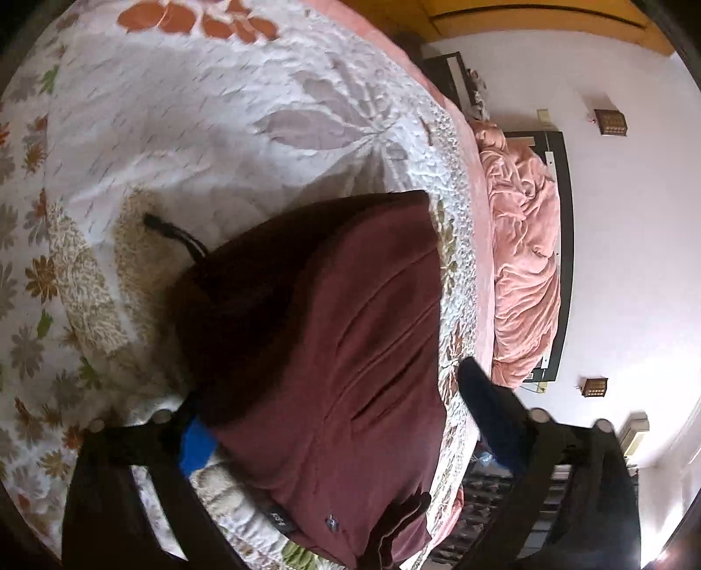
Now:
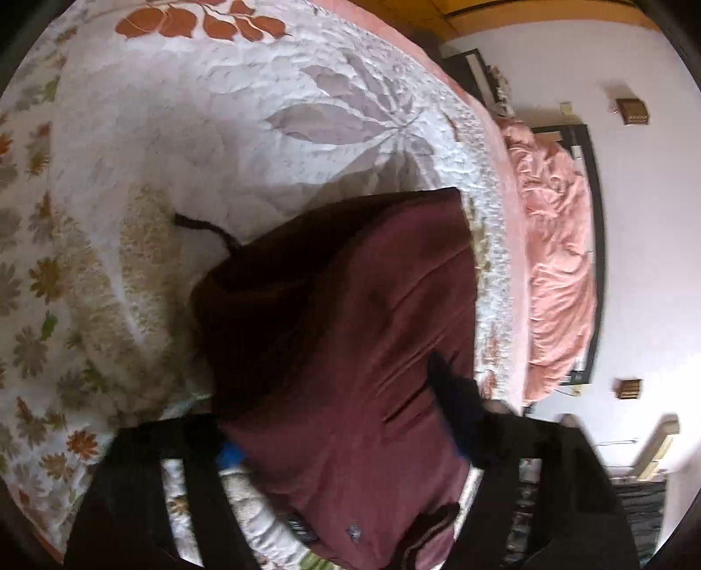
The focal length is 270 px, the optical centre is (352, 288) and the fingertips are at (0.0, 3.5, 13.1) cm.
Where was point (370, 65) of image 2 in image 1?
[354, 70]
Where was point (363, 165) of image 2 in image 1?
[341, 169]
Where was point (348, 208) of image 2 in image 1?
[324, 210]
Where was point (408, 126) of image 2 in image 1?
[385, 131]
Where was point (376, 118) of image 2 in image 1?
[356, 124]
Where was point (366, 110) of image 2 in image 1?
[347, 116]
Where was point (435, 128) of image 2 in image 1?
[410, 132]
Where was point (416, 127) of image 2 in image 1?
[393, 132]
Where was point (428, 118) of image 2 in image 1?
[404, 123]
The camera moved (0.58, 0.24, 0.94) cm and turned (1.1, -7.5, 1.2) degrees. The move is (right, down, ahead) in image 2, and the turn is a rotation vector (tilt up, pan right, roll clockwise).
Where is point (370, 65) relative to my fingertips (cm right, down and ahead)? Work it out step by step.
Same point in image 1: (354, 70)
Lens distortion: too large to triangulate
Estimated depth ≈ 16.5 cm
Right of the camera ≈ 1.5 cm
Down from the camera ≈ -18.5 cm
From the fingertips = (right, down, depth) - fingertips = (1.5, -18.5, 16.5) - (0.0, 3.5, 13.1) = (1.5, -22.0, 3.4) cm
Would closing now pinch that exact spot? no
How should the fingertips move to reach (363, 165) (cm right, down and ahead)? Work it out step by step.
Same point in image 1: (341, 169)
Lens distortion: too large to triangulate
Estimated depth ≈ 15.6 cm
Right of the camera ≈ 0.7 cm
Down from the camera ≈ -7.7 cm
From the fingertips = (right, down, depth) - fingertips = (0.7, -7.7, 15.6) - (0.0, 3.5, 13.1) = (0.7, -11.2, 2.5) cm
Would closing now pinch that exact spot? no
